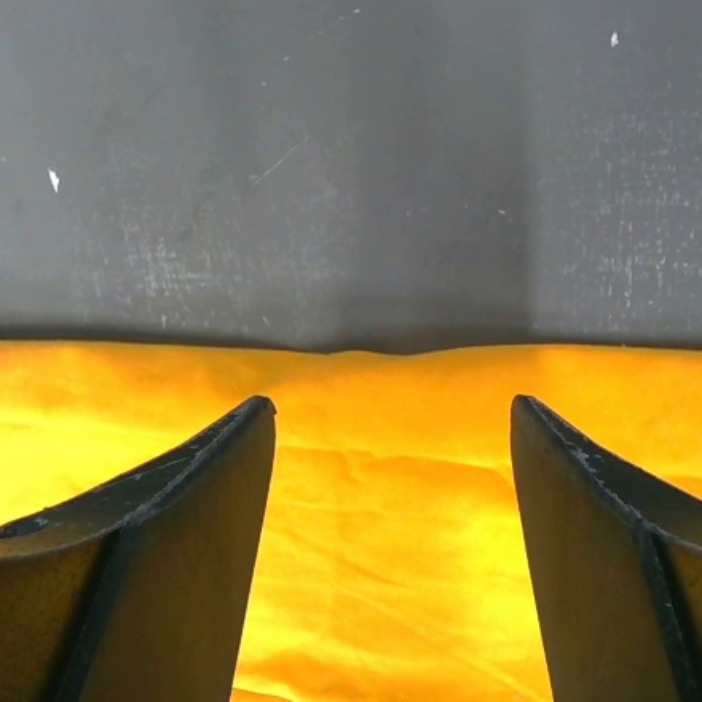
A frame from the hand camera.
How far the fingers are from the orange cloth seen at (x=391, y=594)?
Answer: 3.8 inches
